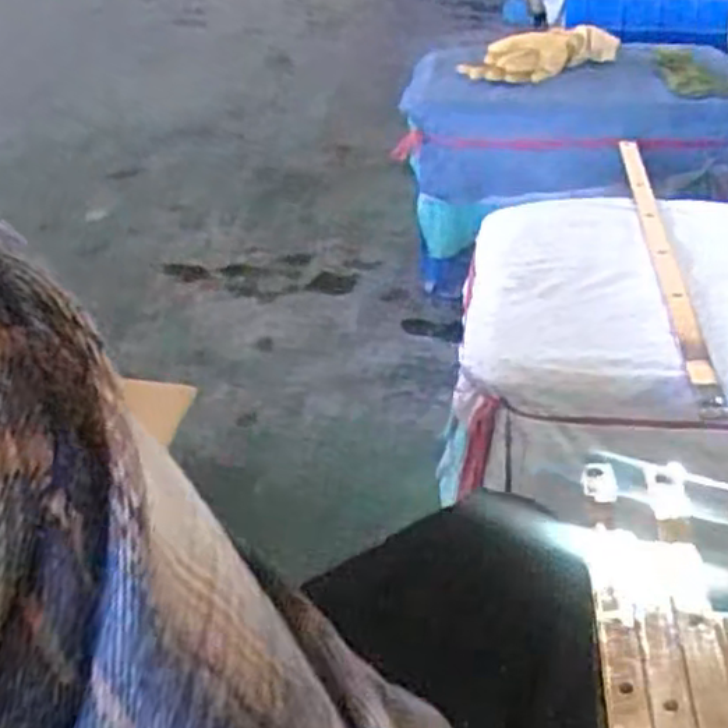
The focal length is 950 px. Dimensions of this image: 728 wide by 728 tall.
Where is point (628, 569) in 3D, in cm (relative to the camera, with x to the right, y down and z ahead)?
(17.3, 13.4, 60.2)

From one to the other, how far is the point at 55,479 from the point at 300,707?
0.101 m

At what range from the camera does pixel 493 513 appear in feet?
1.851

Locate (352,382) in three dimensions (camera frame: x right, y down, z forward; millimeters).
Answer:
(-13, 29, 1613)

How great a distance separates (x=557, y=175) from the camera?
154.7 centimetres

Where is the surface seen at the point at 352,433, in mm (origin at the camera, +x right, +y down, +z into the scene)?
(-12, 106, 1511)

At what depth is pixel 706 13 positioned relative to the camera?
235.8cm

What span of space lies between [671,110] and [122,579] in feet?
5.052

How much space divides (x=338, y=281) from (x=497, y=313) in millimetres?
1005

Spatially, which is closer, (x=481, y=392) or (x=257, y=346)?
(x=481, y=392)

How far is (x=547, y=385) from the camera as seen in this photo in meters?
0.849

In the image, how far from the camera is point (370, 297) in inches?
73.60

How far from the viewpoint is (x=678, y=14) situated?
7.836 feet

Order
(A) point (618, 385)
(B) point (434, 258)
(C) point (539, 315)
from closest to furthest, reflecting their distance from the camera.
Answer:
1. (A) point (618, 385)
2. (C) point (539, 315)
3. (B) point (434, 258)

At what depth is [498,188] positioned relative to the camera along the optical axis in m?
1.595

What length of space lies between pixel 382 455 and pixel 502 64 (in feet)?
2.530

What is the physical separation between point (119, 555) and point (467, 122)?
155.1cm

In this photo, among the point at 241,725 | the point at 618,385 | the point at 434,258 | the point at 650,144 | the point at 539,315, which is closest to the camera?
the point at 241,725

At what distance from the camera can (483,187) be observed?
160.9 cm

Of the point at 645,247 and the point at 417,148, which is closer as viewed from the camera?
the point at 645,247

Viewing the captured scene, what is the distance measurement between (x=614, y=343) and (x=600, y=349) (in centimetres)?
1.7

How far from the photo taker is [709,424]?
0.824 metres

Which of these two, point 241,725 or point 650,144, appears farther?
point 650,144
